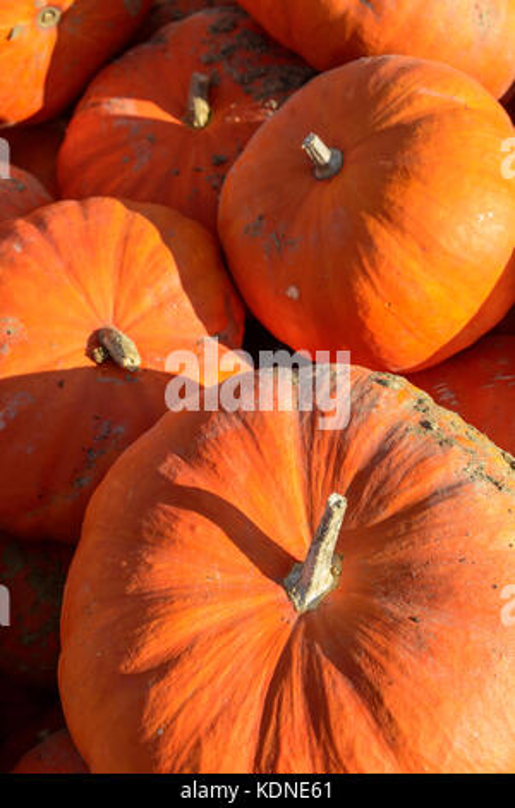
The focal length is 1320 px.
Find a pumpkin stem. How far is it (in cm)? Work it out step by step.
Location: (318, 561)
Edges: (301, 612), (342, 497)
Size in the image = sqrt((342 - 301)^2 + (612 - 497)^2) = 122 px
True size ≈ 7.4 cm
Distance = focal length * true size / size in the image = 1320 * 7.4 / 122 = 80.1 cm
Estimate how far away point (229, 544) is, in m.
0.84
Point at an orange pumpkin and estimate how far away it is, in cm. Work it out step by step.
Location: (177, 114)
Edges: (66, 196), (273, 43)
Size in the image = sqrt((273 - 66)^2 + (196 - 43)^2) = 257 px
True size ≈ 23.8 cm
Distance = focal length * true size / size in the image = 1320 * 23.8 / 257 = 122.2 cm
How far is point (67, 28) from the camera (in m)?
1.23
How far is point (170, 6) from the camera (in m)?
1.37
